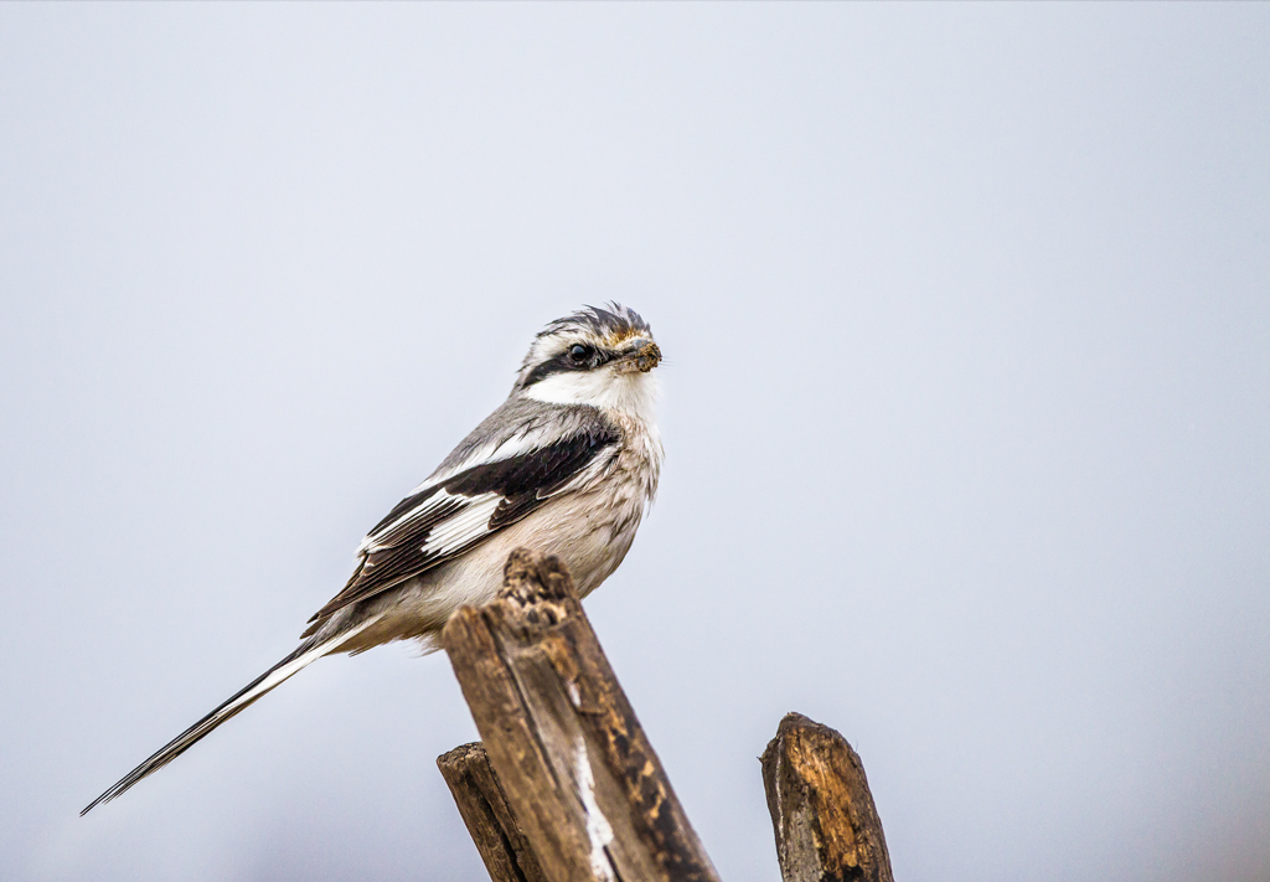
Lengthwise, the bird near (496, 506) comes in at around 22.5 cm.
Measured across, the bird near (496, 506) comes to 5.8 cm.
